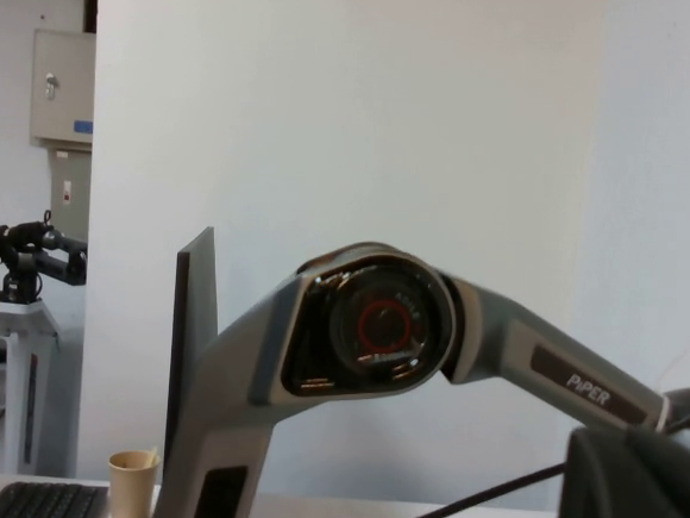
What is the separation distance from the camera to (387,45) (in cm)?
129.7

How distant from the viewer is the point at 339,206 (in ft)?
4.288

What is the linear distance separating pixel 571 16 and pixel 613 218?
0.366 metres

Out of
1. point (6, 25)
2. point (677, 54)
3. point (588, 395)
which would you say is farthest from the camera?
point (6, 25)

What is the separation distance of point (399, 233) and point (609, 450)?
121.6 cm

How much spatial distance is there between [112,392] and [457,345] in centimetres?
111.6

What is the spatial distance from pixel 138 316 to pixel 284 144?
1.338 feet

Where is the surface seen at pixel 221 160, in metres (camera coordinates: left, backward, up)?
(0.220, -1.294, 0.176)

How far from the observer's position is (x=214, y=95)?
1.287 meters

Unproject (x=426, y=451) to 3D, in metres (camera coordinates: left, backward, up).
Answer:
(-0.151, -1.328, -0.357)

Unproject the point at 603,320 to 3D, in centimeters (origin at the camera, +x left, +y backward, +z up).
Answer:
(-45.3, -127.7, -10.9)

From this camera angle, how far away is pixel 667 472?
3.85 inches

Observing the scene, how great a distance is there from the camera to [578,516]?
0.109 meters

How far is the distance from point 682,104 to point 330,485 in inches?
34.63

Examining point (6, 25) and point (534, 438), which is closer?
point (534, 438)

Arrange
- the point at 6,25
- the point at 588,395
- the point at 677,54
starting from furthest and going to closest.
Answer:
the point at 6,25 → the point at 677,54 → the point at 588,395

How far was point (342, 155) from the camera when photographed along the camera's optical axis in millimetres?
1301

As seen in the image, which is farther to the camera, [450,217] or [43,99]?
[43,99]

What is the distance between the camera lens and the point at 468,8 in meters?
1.302

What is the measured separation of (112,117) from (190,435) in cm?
106.2

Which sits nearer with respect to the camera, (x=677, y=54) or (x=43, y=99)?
(x=677, y=54)

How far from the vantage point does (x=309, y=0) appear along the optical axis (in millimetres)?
1286

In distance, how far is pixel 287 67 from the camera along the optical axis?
129.0 centimetres
